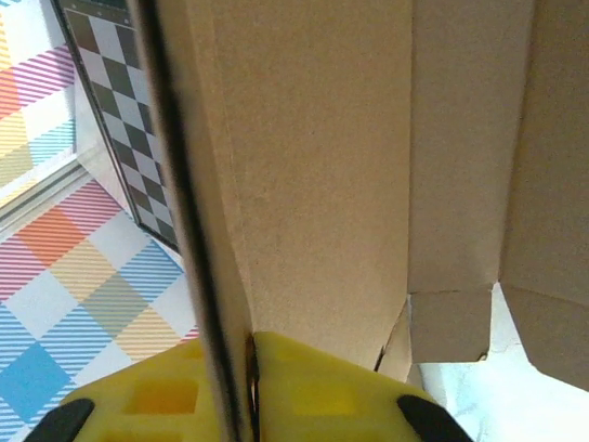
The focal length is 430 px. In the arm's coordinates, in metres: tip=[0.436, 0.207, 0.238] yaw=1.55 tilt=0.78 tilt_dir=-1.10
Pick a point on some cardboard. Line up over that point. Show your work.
Cardboard: pixel (329, 126)
Where the gripper would land: (493, 67)
Gap right in the picture ~ -0.025 m
Gap up in the picture ~ 0.007 m (measured in the arm's xy plane; from this camera angle, the point appears below the landing spot)
Picture right, in the arm's axes = (cos(yaw), sin(yaw)) = (cos(1.55), sin(1.55)) = (0.021, 1.000)
Picture up, in the arm's axes = (-sin(yaw), cos(yaw)) = (-1.000, 0.021)
Move = gap right * picture right + gap up * picture up = -0.025 * (0.021, 1.000) + 0.007 * (-1.000, 0.021) = (-0.008, -0.025) m
Target = tip + move = (0.436, 0.207) + (-0.008, -0.025) = (0.428, 0.182) m
Length of the move = sqrt((-0.008)**2 + (-0.025)**2) = 0.026 m
Lined up already (within 0.02 m)? 0.026 >= 0.02, so no
